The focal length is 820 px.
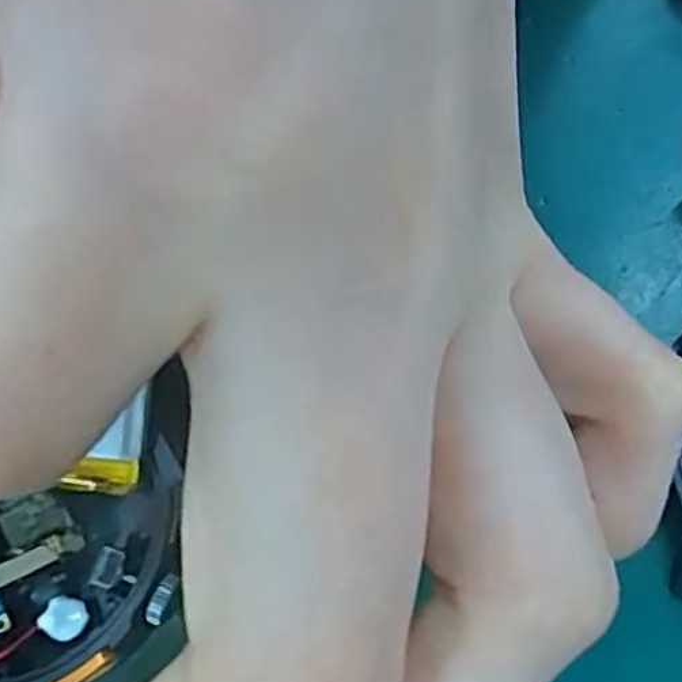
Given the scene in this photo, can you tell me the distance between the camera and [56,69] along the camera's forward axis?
65mm

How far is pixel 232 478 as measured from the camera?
73 millimetres

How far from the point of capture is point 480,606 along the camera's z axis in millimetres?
77

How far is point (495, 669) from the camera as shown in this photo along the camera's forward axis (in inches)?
2.95

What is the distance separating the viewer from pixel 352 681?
67 mm

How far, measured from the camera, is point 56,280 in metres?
0.070

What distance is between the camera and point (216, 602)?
0.233 feet

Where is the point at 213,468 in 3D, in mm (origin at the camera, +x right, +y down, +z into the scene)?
(-11, 11, 76)

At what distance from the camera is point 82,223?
67 millimetres

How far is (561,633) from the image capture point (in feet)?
0.245

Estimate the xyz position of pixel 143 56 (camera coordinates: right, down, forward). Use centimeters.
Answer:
(-1.4, -2.1, 6.2)
